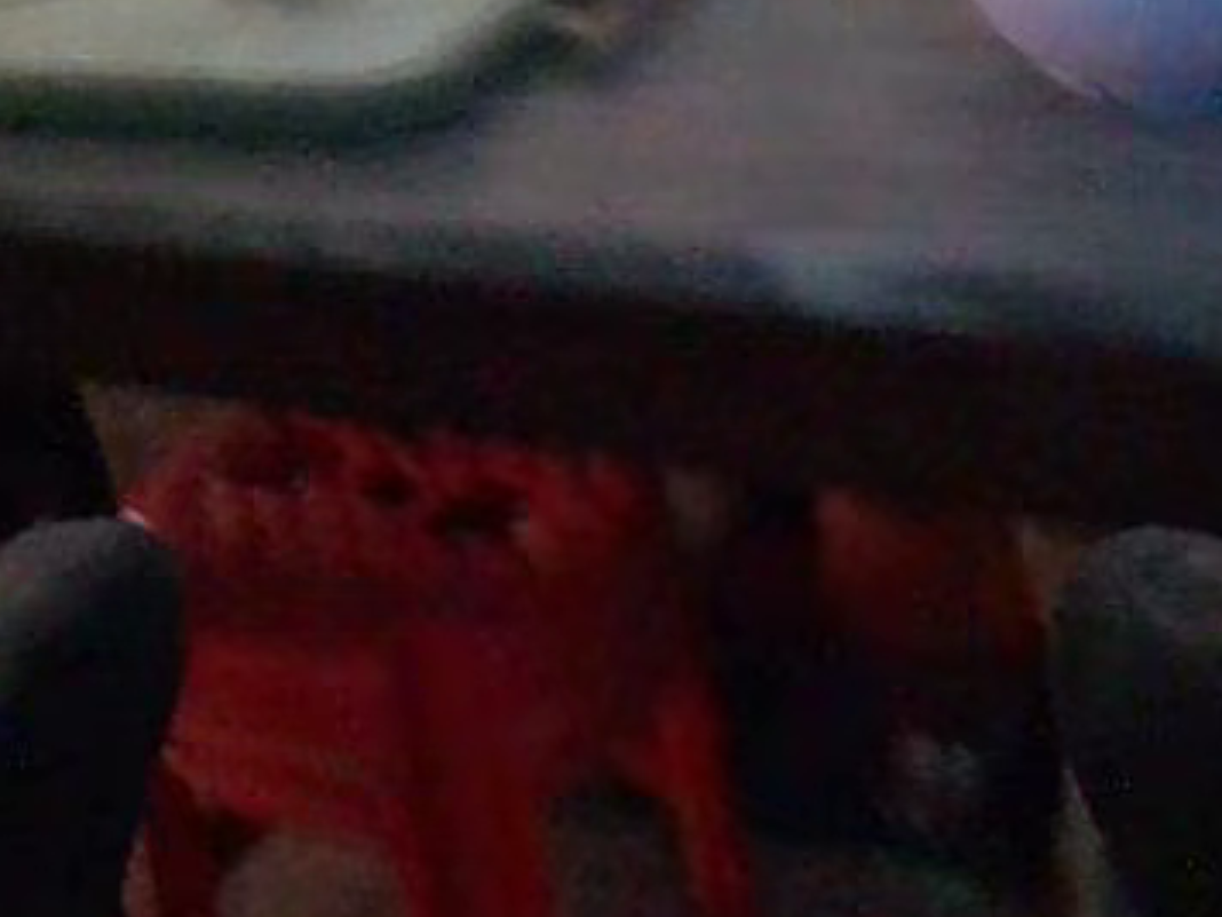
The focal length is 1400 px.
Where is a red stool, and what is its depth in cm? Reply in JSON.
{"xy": [441, 626], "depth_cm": 60.2}
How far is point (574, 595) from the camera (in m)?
0.66
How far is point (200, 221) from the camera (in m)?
0.39
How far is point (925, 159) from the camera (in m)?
0.38
